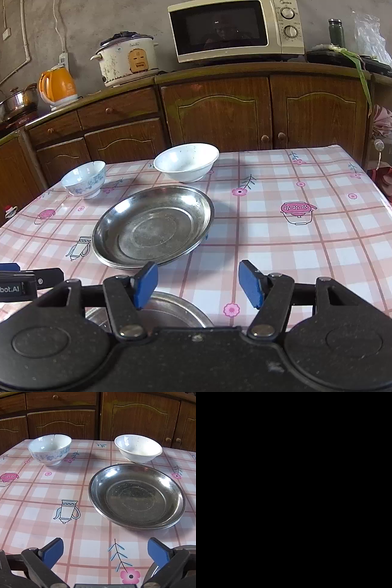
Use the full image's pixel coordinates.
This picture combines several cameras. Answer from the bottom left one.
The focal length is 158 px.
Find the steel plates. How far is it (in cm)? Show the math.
Position in the image: (137, 495)
Edge pixels: (89, 483), (184, 510)
Apparent span = sqrt((184 - 89)^2 + (510 - 483)^2) = 99 px
Physical span: about 20.9 cm
Distance = focal length * physical span / apparent span = 158 * 20.9 / 99 = 33.4 cm
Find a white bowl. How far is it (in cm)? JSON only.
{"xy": [138, 448], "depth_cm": 51.8}
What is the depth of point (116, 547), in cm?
26.9
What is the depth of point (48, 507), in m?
0.33
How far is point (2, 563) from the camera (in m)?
0.07
